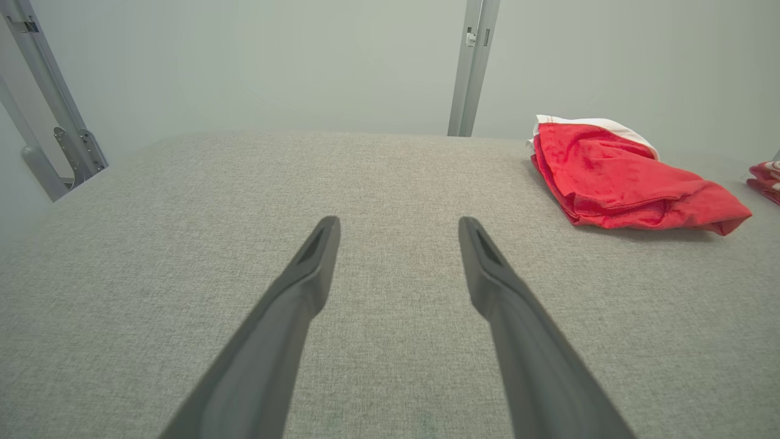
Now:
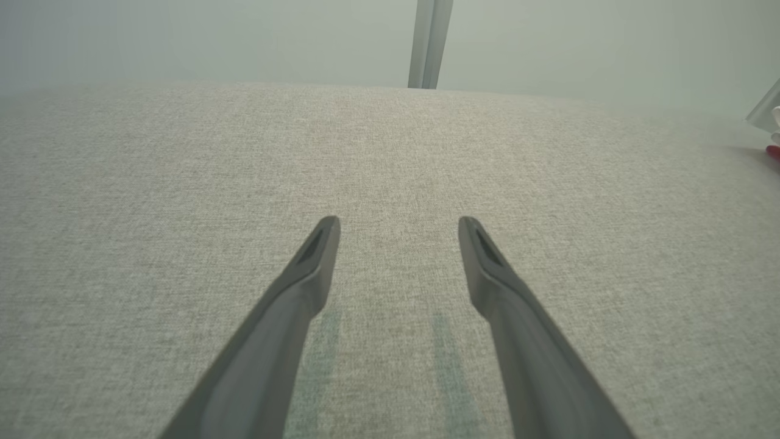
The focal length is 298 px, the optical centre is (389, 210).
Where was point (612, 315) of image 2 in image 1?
[581, 269]
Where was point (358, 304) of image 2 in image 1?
[428, 252]
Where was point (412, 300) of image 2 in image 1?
[458, 252]
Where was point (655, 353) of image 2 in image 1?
[608, 290]
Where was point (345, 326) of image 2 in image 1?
[421, 260]
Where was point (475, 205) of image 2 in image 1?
[497, 208]
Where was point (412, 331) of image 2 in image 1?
[458, 266]
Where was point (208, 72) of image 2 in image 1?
[292, 124]
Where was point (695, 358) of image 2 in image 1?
[637, 295]
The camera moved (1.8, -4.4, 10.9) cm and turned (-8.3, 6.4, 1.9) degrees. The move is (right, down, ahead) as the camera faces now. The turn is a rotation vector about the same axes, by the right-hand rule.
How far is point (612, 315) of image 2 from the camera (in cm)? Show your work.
Match in image 1: (581, 269)
Lens distortion: small
With the camera's turn undone = (581, 269) rotated by (8.3, -6.4, -1.9) degrees = (535, 217)
Shift in y = 217 - 315 = -98 px
Pixels from centre = 217 - 210 = 7 px
Depth = (focal length * move down - pixels from centre * move ahead) / shift = (298 * (-4.4) - 7 * 10.9) / (-98) = (-1311.2 - 76.3) / (-98) = -1387.5 / (-98) = 14.2 cm
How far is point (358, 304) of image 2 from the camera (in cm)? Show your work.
Match in image 1: (428, 252)
Lens distortion: small
With the camera's turn undone = (428, 252) rotated by (8.3, -6.4, -1.9) degrees = (395, 208)
Shift in y = 208 - 304 = -96 px
Pixels from centre = 208 - 210 = -2 px
Depth = (focal length * move down - pixels from centre * move ahead) / shift = (298 * (-4.4) - (-2) * 10.9) / (-96) = (-1311.2 - (-21.8)) / (-96) = -1289.4 / (-96) = 13.4 cm
